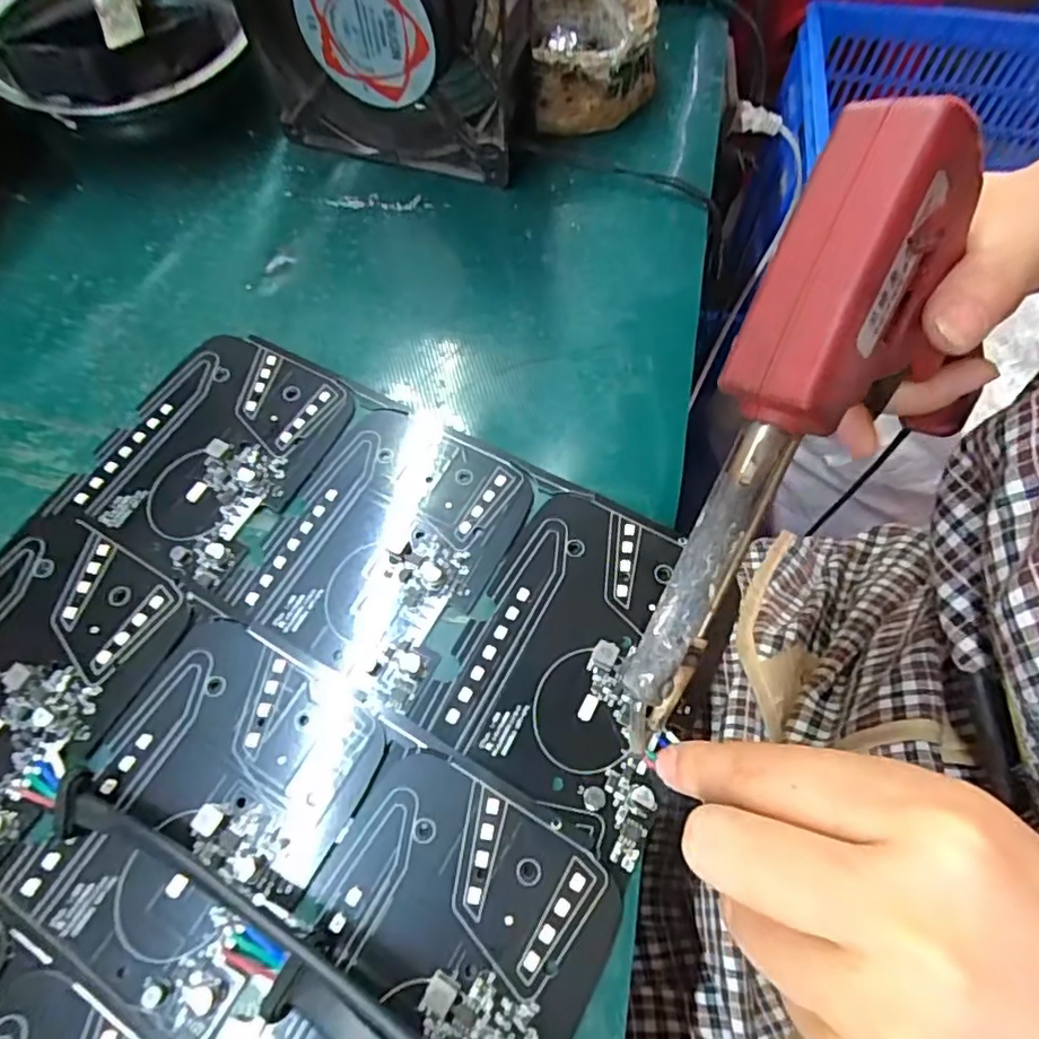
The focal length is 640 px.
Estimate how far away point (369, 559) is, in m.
0.224
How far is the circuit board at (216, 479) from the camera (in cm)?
24.1
